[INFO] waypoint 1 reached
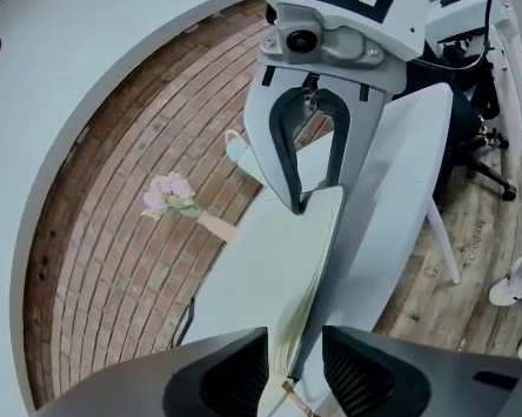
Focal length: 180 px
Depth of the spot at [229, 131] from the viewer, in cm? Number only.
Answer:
59.1
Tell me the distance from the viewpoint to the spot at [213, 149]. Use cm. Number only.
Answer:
68.3
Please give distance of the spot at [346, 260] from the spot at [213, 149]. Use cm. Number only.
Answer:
65.6
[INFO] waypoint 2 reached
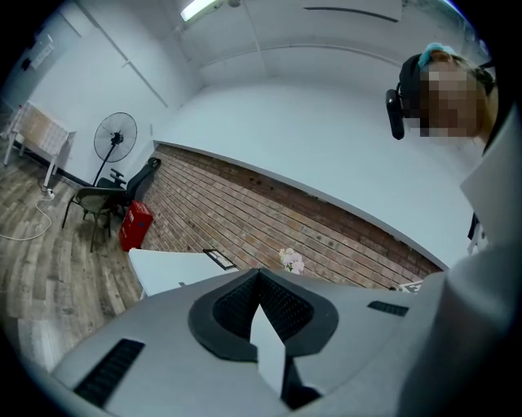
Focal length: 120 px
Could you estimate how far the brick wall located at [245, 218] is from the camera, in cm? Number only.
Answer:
91.6
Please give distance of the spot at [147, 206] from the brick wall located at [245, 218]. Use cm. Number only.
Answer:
151.8
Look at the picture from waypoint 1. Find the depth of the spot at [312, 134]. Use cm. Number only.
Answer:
78.7
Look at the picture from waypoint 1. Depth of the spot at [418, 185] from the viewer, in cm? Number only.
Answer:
11.7
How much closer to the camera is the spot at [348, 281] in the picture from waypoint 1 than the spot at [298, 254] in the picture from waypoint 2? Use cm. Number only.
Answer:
49.6
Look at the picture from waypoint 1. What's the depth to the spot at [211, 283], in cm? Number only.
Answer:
55.5
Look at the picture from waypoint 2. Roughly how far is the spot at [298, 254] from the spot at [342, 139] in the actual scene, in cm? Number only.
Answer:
90.1
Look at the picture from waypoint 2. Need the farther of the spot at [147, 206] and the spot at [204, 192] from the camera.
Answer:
spot at [147, 206]
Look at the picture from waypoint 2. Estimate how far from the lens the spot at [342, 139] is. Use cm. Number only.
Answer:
75.8
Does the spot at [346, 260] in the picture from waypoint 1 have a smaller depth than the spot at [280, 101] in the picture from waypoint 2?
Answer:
Yes
